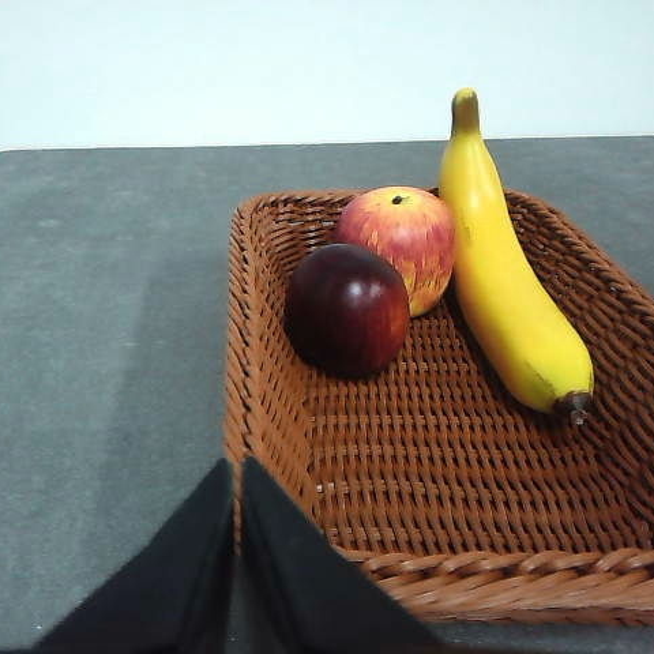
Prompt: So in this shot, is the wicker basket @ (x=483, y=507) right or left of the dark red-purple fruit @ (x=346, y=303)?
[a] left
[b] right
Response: [b]

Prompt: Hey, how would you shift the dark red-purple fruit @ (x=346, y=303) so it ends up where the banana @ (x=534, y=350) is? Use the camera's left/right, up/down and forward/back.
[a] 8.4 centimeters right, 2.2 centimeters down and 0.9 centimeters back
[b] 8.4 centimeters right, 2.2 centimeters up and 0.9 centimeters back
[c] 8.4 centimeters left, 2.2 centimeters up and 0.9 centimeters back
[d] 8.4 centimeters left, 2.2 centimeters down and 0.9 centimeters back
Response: [a]

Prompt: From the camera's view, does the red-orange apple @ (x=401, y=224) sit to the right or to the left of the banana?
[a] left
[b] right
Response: [a]

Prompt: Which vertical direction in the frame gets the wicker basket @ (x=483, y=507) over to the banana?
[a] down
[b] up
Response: [b]

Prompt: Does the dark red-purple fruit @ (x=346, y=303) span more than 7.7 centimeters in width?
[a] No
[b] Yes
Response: [a]

